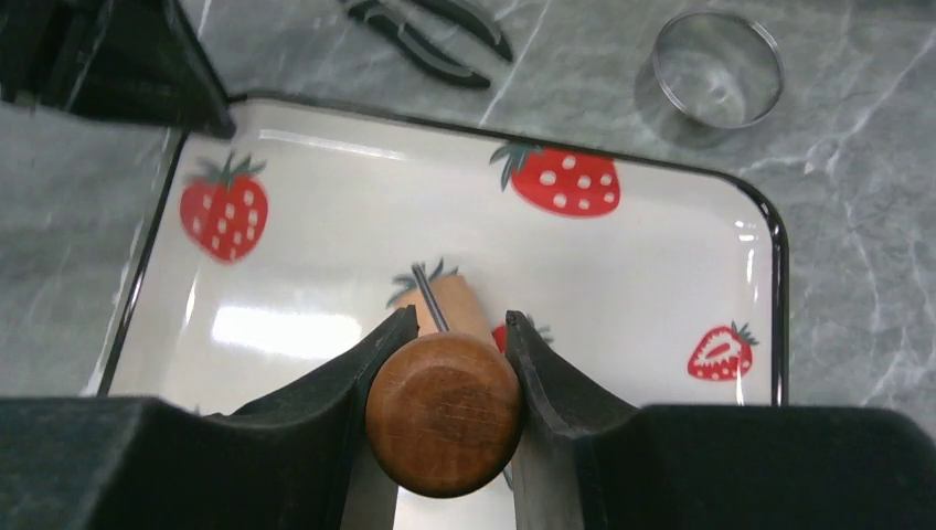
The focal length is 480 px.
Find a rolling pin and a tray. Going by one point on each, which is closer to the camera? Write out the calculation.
Rolling pin: at (443, 398), depth ≈ 8.8 cm
Tray: at (615, 243), depth ≈ 28.7 cm
Depths: 8.8 < 28.7
Answer: rolling pin
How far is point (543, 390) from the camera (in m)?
0.085
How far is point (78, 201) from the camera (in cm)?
26.8
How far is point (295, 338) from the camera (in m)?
0.259
